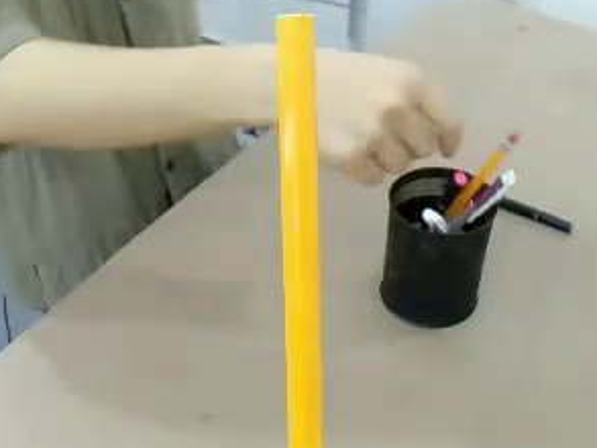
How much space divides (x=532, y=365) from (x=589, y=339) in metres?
0.060

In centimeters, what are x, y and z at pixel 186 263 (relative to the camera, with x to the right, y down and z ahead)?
(-9.4, 3.3, 62.0)

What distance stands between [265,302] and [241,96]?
182 mm

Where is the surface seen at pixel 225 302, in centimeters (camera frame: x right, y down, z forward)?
(-5.8, 6.2, 58.3)

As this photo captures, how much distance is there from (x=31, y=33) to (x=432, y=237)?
328mm

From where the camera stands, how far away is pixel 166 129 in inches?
19.37

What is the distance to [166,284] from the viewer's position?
1.970 ft

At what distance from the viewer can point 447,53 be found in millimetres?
907

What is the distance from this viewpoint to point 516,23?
0.983 meters

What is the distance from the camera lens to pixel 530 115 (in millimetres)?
798

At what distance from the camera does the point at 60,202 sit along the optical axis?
734mm

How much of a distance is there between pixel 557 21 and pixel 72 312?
78.9 cm

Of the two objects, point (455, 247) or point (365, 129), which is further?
point (455, 247)

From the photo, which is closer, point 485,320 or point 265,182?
point 485,320

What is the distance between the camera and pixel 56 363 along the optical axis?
0.539 m

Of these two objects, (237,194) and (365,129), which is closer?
(365,129)

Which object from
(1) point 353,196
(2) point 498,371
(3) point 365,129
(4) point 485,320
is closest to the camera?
(3) point 365,129

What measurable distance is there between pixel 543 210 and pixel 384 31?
1.817m

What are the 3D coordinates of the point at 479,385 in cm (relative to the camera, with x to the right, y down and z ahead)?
(13.2, 11.5, 51.7)

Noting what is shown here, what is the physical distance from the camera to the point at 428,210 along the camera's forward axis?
0.512 metres

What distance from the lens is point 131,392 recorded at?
51.8cm

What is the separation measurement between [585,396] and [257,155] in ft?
1.286

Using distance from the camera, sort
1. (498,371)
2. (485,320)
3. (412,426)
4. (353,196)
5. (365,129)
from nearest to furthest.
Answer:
(365,129) < (412,426) < (498,371) < (485,320) < (353,196)
